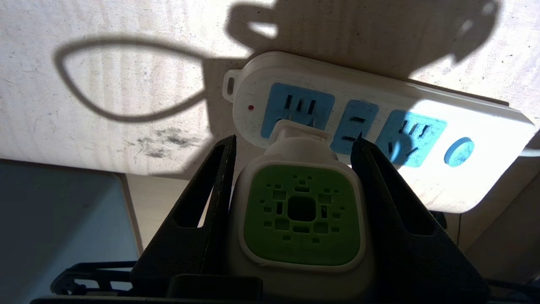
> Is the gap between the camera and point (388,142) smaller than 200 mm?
yes
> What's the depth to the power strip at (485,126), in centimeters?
The camera is 16.3 cm from the power strip at (485,126).
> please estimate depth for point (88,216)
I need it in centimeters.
Depth: 98.1 cm.
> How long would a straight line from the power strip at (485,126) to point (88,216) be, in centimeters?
Looks like 115.7 cm.
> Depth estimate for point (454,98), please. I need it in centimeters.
Estimated at 16.6 cm.
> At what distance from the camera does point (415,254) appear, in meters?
I'd say 0.069 m.
